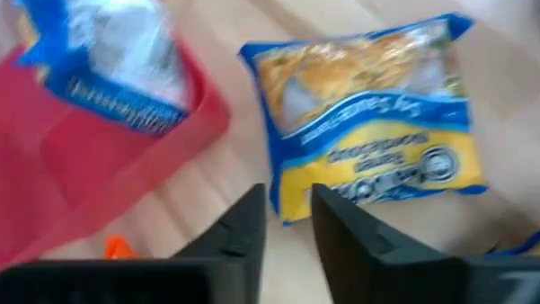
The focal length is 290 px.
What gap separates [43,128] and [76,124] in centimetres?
2.9

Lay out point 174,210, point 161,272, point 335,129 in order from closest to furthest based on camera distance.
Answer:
point 161,272, point 335,129, point 174,210

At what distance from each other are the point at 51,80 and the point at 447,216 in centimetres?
22.5

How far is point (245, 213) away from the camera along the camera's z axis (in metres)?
0.080

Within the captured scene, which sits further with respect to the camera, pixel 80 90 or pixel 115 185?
pixel 115 185

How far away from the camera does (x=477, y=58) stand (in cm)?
19.5

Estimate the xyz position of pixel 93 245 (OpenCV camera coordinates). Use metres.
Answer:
(-0.146, 0.078, 0.240)

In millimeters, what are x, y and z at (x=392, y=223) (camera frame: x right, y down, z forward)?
(80, 47, 194)

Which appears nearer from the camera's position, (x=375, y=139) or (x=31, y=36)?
(x=31, y=36)

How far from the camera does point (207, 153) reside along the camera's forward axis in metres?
0.228

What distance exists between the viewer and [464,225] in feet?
0.606

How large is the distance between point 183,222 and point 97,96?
0.398ft

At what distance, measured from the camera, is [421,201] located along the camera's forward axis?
192 millimetres

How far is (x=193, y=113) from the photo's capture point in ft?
0.574

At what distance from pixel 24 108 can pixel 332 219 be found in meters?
0.265

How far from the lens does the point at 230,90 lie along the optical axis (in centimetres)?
23.1

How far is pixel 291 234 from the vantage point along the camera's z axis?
8.16 inches

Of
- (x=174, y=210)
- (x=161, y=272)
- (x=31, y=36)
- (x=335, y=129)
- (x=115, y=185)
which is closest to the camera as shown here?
(x=161, y=272)

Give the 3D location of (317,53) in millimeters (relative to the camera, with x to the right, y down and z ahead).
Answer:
(29, -60, 179)

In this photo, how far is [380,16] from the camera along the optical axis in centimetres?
21.3

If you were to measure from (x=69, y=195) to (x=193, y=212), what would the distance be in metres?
0.116

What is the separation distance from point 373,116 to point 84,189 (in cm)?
23.4

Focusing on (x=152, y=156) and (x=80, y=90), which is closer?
(x=80, y=90)
